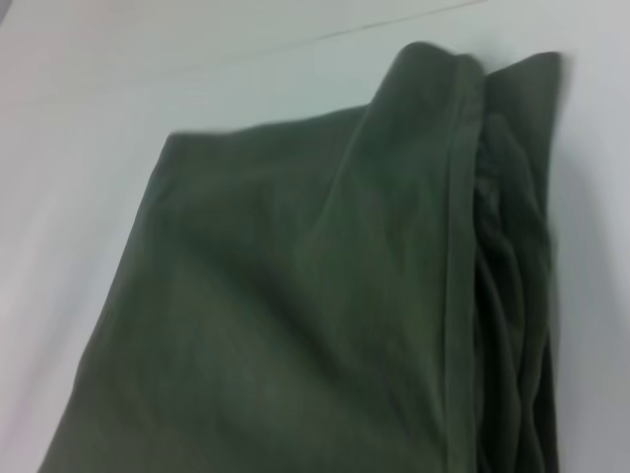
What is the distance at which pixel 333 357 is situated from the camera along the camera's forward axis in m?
0.28

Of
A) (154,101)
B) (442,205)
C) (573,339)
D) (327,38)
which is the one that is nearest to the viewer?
(573,339)

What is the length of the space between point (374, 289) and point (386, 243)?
0.88 inches

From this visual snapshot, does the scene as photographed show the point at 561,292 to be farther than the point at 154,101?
No

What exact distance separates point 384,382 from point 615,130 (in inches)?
5.94

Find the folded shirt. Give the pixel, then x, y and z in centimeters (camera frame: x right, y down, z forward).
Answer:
(315, 297), at (-0.3, 3.0, 29.9)

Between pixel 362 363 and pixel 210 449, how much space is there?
0.09 meters

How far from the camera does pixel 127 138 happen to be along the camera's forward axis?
19.27 inches

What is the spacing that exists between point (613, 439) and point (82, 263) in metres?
0.37

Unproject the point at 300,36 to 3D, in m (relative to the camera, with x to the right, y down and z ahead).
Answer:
(-0.014, -0.141, 0.420)

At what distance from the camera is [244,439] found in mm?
293

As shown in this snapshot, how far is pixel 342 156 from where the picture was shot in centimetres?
33.5

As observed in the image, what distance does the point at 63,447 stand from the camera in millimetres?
363

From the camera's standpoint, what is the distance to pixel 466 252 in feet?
0.86

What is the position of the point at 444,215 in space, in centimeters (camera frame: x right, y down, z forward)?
(5.6, -1.1, 27.3)

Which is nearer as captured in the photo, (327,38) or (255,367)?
(255,367)

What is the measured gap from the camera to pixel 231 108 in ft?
1.41

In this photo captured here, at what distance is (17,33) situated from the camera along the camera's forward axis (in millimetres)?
737
